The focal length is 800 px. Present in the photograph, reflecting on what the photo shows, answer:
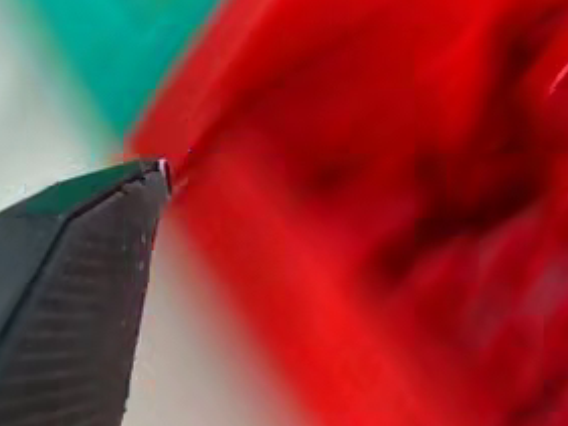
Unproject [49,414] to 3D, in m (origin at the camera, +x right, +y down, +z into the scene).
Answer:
(-0.020, 0.017, 0.074)

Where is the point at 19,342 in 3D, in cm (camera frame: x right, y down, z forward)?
(-2.0, 1.0, 6.7)

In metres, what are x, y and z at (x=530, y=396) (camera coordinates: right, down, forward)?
(0.047, 0.035, 0.150)

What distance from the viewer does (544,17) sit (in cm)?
19.1

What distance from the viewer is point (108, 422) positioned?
88mm

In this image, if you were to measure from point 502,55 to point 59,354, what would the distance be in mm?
146

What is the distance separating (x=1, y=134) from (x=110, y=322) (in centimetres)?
15.1

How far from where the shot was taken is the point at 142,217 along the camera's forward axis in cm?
9.6

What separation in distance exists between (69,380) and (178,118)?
0.287 feet

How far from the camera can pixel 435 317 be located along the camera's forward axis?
16.3 centimetres

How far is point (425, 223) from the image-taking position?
175mm

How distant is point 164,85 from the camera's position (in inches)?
6.28

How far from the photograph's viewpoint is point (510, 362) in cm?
15.7

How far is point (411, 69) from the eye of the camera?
177mm

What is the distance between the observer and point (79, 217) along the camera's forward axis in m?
0.08
